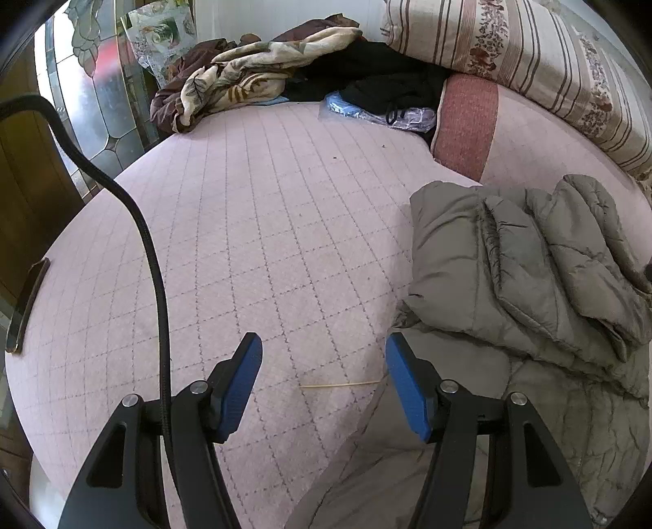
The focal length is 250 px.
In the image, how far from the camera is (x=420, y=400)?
67 mm

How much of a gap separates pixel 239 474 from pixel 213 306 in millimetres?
138

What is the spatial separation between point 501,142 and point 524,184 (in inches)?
3.76

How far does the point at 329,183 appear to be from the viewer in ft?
1.021

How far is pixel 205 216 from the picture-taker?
0.874ft

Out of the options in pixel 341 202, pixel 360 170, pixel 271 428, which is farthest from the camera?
pixel 360 170

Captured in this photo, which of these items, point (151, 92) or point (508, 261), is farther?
point (151, 92)

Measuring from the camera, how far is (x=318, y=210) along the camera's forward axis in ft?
0.914

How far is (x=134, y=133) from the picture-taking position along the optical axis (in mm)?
573

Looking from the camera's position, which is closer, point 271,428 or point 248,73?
point 271,428

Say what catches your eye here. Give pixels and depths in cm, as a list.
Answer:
- pink bed [244,228]: 25.5 cm

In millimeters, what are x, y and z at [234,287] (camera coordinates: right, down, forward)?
(-80, 14, 212)

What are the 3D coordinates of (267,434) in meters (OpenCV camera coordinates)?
(-0.040, 0.112, 0.143)

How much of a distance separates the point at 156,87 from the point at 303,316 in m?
0.910

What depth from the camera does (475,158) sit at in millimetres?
379

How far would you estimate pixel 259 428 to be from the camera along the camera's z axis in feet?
0.475

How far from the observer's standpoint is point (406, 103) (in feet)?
1.391

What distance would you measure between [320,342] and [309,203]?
0.166 m
